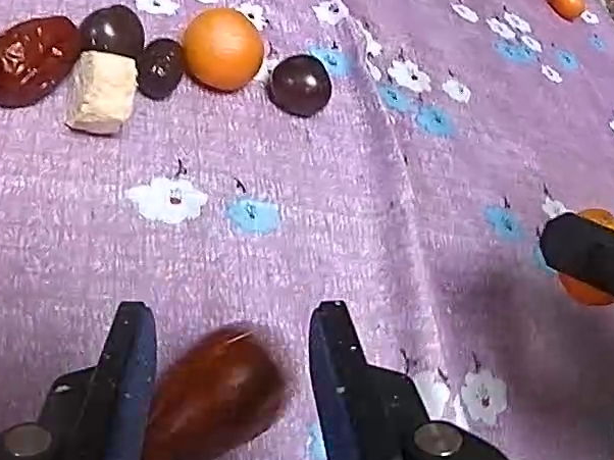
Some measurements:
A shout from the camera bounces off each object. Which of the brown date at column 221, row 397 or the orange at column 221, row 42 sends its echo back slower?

the orange

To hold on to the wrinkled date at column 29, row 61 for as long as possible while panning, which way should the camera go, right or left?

left

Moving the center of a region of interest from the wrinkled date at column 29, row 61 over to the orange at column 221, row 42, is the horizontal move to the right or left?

right

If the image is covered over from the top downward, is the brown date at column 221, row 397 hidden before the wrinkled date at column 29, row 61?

no

